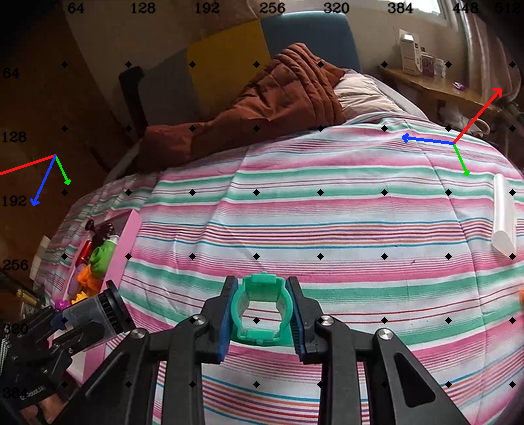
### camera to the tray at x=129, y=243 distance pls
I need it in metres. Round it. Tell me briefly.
Around 0.27 meters.

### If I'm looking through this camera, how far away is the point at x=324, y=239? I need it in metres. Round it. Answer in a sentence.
I'd estimate 0.21 meters.

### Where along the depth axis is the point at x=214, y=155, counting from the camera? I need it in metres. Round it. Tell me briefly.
0.39 meters or so.

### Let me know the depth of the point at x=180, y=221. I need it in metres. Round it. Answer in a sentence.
The depth is 0.29 meters.

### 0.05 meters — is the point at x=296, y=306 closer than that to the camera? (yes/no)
No

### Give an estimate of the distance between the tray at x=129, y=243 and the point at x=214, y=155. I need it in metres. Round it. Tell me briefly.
Roughly 0.24 meters in a straight line.

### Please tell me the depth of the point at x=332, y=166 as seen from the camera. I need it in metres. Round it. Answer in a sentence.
The depth is 0.27 meters.

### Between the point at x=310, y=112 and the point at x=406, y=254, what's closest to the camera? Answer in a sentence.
I'd say the point at x=406, y=254.

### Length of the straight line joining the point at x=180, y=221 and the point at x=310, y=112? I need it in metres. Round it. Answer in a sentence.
It's about 0.31 meters.

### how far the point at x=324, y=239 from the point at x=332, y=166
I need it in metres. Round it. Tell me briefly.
approx 0.13 meters

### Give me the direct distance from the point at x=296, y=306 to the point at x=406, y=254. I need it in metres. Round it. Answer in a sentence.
The distance is about 0.15 meters.

